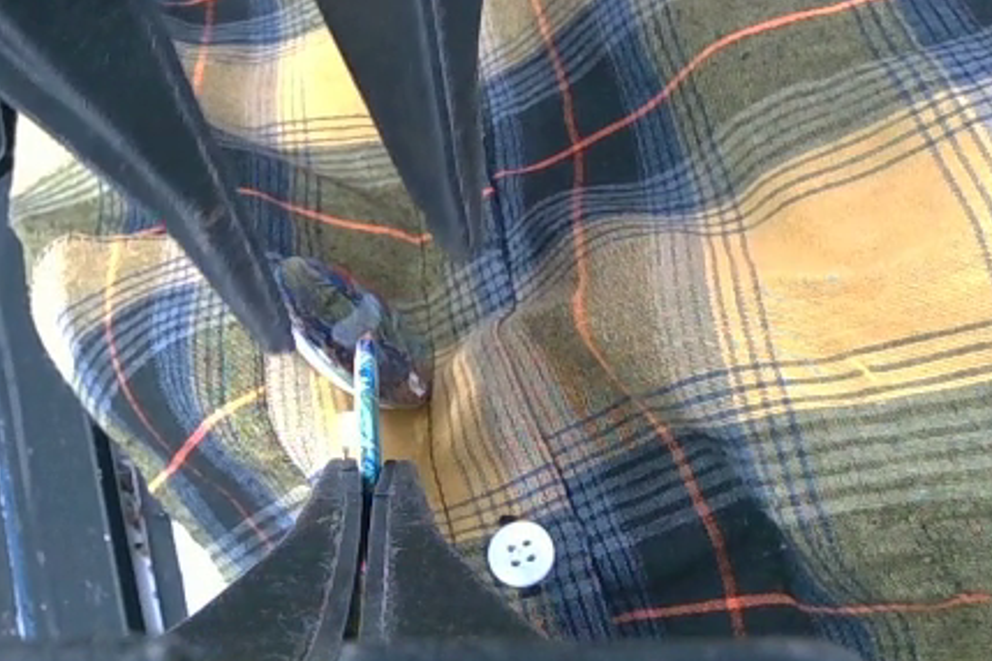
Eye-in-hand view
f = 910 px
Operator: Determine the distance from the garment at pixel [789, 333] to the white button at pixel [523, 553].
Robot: Looks like 6.4 centimeters.
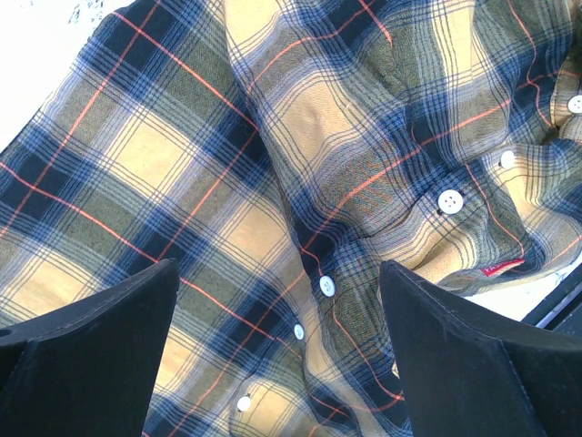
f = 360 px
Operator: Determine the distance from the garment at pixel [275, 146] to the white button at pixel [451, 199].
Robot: Looks like 10.6 centimeters.
